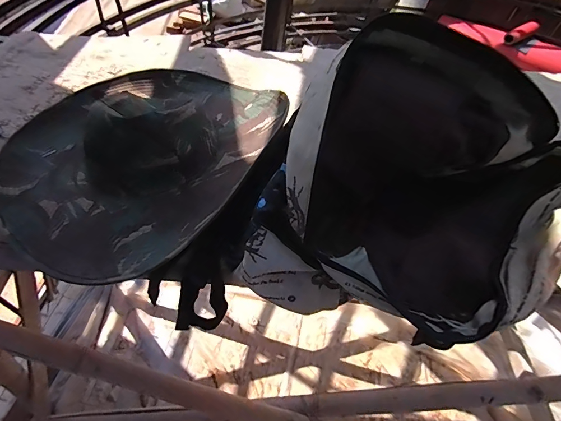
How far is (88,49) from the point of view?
70.4cm

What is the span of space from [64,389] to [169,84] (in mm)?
1242

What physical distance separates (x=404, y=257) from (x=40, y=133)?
1.848 feet

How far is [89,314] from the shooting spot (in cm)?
138.0

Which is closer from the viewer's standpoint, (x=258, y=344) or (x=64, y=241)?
(x=64, y=241)

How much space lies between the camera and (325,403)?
2.894 feet

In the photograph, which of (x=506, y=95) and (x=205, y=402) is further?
(x=205, y=402)

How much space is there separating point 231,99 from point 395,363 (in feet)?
4.208

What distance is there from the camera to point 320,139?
31.0 cm

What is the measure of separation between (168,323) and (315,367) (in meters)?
0.612

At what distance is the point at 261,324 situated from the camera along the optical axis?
1483 millimetres

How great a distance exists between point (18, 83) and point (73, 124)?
20.5cm

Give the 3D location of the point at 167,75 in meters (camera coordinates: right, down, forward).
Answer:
(-0.223, -0.262, 0.646)

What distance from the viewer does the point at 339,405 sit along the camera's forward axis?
2.880 feet

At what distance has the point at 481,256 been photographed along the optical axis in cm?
38.6

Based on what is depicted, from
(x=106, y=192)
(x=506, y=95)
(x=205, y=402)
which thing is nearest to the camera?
(x=506, y=95)

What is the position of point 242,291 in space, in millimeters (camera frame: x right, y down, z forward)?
(-177, 355, 1538)

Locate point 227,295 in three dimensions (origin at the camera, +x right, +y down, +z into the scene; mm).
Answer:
(-241, 367, 1518)

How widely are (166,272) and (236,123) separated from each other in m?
0.268

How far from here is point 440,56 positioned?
33.5 cm

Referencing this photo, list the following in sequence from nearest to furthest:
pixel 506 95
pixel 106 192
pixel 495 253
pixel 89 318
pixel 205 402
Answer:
pixel 506 95 < pixel 495 253 < pixel 106 192 < pixel 205 402 < pixel 89 318

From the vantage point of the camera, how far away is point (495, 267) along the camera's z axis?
1.267 feet

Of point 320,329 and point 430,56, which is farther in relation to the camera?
point 320,329
